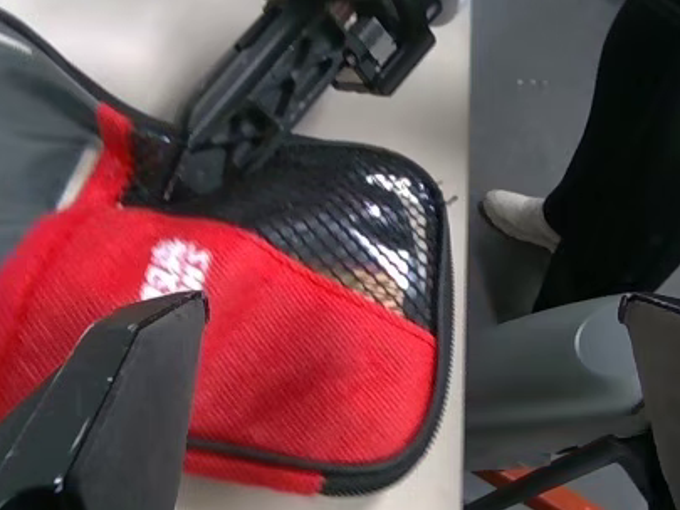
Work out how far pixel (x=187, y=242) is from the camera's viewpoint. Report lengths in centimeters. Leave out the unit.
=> 18.8
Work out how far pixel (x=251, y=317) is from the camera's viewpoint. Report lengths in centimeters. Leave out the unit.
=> 18.5
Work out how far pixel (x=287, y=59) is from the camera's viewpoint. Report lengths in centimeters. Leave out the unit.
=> 20.7
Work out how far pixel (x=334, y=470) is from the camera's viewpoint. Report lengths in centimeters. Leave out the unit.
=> 17.2
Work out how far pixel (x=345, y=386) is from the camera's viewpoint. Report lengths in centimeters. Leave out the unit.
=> 18.5
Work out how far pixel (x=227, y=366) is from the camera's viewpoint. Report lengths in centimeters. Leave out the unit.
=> 17.7
